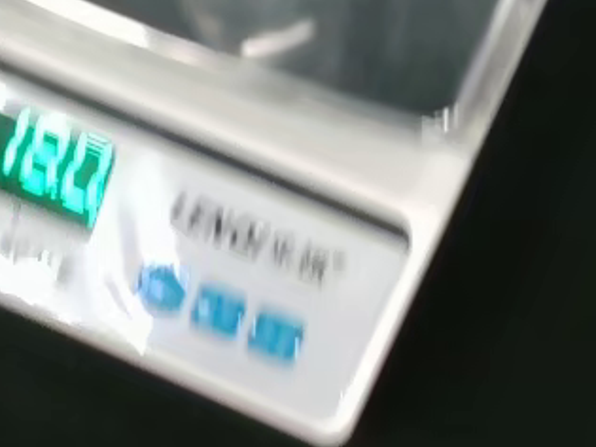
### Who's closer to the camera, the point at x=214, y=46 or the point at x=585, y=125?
point at x=214, y=46

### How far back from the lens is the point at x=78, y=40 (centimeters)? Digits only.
28.5

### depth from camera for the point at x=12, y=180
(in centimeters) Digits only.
30.0

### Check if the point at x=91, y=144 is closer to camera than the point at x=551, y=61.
Yep.

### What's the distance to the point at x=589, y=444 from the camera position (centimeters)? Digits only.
32.4

